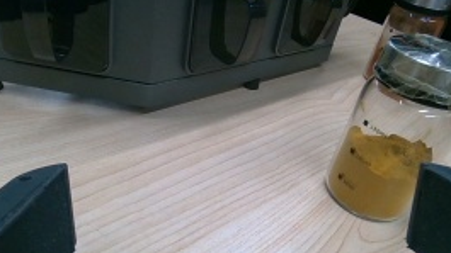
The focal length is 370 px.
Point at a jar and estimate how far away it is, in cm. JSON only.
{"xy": [419, 95], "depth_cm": 19.5}
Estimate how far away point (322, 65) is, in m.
0.472
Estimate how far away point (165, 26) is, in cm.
26.8
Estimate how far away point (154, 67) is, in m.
0.282
